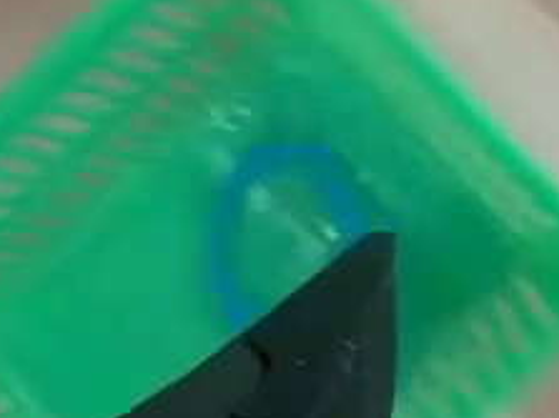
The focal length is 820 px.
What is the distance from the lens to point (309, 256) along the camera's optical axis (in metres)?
0.218

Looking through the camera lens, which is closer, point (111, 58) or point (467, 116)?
point (467, 116)

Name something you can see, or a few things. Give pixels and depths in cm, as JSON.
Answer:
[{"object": "green basket", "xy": [151, 234], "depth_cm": 22.9}]

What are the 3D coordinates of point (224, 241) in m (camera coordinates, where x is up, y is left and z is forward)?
(-0.008, 0.013, 0.224)

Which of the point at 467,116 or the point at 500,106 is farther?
the point at 500,106

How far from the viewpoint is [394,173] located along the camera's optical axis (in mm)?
210

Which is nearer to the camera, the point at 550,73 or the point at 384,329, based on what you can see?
the point at 384,329

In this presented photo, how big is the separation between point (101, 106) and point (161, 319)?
2.44 inches

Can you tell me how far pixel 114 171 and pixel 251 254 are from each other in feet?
0.135

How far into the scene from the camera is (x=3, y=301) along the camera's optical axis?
23.8 cm

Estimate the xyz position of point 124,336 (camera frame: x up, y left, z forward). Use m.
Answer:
(-0.033, 0.039, 0.232)

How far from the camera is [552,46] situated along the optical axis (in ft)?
0.661

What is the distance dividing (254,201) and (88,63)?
0.059 metres

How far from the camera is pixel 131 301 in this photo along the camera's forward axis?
23.1 cm

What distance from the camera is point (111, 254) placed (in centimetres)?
23.2

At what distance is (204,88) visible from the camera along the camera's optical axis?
0.716 feet

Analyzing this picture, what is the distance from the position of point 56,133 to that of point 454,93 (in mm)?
92

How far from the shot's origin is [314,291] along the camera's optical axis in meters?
0.087
